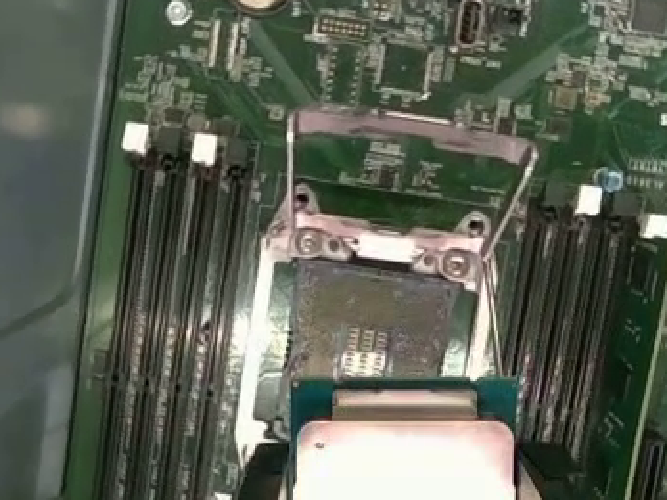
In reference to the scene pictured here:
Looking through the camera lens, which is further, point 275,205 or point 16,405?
point 275,205

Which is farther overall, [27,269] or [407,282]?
[407,282]

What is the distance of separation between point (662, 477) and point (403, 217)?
11.9 centimetres

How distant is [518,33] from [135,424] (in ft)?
0.58

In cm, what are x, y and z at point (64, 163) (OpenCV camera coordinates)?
(-7.6, -2.5, 21.6)

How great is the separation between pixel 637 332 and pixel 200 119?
14.8 cm

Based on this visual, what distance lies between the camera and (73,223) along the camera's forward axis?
232mm

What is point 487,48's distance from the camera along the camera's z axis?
234 millimetres

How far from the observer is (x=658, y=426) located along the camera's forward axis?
0.826 feet

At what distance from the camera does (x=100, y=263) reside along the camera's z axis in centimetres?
24.8

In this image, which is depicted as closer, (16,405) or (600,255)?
(16,405)

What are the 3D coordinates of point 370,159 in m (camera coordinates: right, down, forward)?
(0.012, -0.029, 0.240)

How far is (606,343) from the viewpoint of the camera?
24.5cm

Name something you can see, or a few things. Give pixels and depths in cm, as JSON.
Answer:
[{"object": "open motherboard socket", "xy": [365, 324], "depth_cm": 24.5}]

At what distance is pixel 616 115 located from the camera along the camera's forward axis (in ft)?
0.77

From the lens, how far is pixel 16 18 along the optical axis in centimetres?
17.0

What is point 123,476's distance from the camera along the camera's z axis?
258 mm

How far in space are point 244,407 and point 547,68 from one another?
146mm
